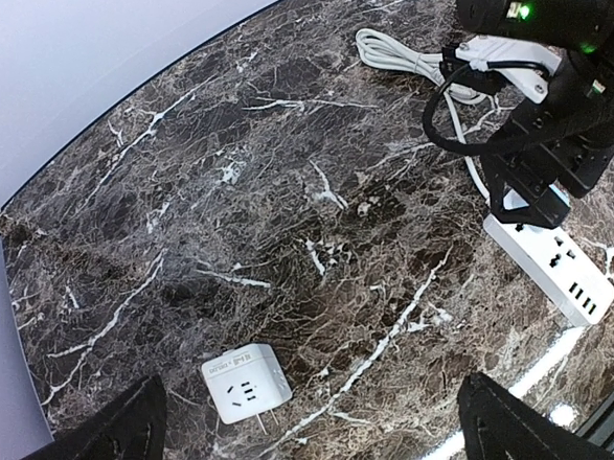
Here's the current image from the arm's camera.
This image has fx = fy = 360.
[request] After rotating the photo 90 degrees clockwise, is the plug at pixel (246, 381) lower or higher than the white power strip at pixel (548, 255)?
[reply] higher
[request] Tap the white power strip on its side farthest from the plug. Does it scoot right or left as the camera sees it?
[reply] left
